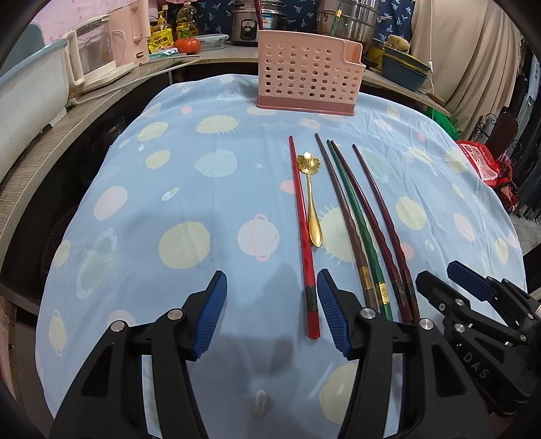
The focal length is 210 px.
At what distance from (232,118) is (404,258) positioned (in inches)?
11.87

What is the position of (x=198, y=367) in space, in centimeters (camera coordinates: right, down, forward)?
(-4.8, 10.0, 10.7)

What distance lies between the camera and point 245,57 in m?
0.52

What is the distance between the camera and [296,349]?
12.3 cm

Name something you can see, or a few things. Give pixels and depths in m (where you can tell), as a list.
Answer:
- green chopstick (364, 229): 0.184 m
- kettle (91, 57)
- red chopstick (302, 232): 0.179 m
- pink perforated utensil holder (306, 79): 0.287 m
- blue planet-print cloth (189, 188): 0.202 m
- tomato (186, 44)

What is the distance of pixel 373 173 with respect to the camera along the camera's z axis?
23.9cm

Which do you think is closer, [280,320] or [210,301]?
[210,301]

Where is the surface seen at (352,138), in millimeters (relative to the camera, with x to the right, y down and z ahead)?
(124, -122, 282)

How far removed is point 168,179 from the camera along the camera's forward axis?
20.8 centimetres

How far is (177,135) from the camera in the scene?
26.1cm

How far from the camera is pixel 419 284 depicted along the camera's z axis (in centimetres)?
12.8

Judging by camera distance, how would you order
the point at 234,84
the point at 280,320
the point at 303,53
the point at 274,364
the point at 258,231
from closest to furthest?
the point at 274,364 < the point at 280,320 < the point at 258,231 < the point at 303,53 < the point at 234,84

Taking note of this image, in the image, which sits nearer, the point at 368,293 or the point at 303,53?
the point at 368,293

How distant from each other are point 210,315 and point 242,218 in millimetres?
109

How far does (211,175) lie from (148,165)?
0.09m

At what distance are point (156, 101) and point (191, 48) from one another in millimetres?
461

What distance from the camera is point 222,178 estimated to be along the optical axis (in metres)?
0.21

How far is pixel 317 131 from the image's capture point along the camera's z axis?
284 mm
